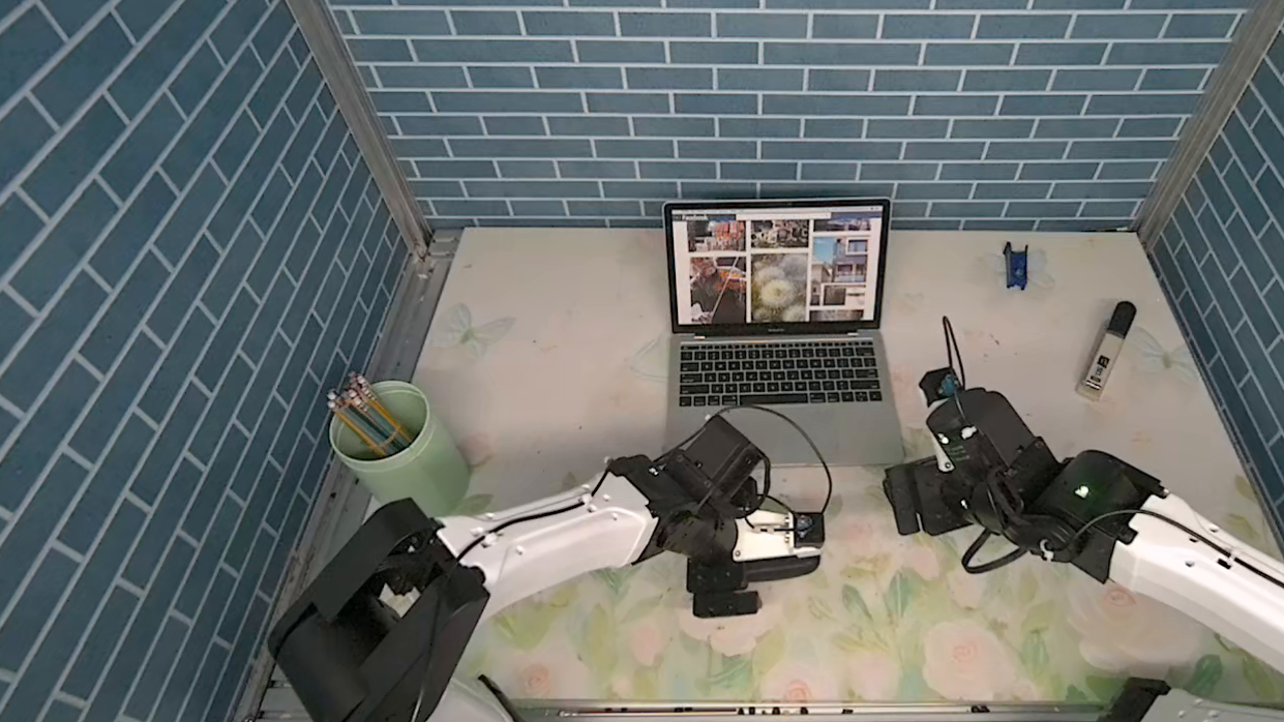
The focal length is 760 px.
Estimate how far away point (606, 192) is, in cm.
121.0
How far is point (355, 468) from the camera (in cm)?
82.6
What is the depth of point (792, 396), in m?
1.026
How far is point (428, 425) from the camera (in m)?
0.834
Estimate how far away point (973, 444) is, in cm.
60.6
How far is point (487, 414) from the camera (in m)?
0.999
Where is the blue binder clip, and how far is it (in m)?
(1016, 257), 1.181 m
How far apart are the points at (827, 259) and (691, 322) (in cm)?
21.2
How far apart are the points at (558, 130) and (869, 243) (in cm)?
48.3
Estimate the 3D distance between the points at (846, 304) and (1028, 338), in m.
0.277
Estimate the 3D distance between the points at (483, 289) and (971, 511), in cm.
80.0
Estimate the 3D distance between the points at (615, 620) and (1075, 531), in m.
0.529
